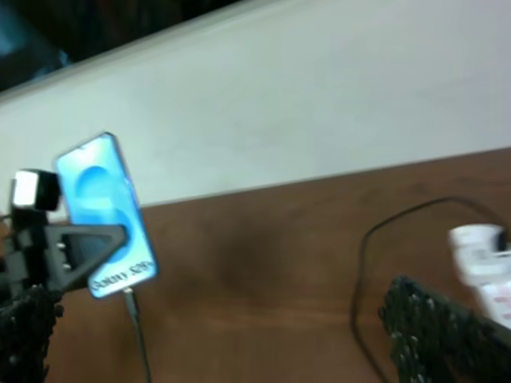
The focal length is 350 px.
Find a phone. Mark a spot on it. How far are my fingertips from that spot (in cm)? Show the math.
Where the fingertips would meet: at (207, 316), depth ≈ 9.5 cm
Phone: at (99, 195), depth ≈ 34.4 cm
Forward = object depth - fingertip depth = 34.4 - 9.5 = 24.9 cm
Right of the fingertips ≈ -10.8 cm
Down from the fingertips ≈ -2.9 cm
Total distance = sqrt(forward^2 + right^2 + down^2) = sqrt(24.9^2 + (-10.8)^2 + (-2.9)^2) = 27.3 cm
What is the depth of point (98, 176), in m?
0.349
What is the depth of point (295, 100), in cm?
64.7
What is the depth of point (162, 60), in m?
0.648
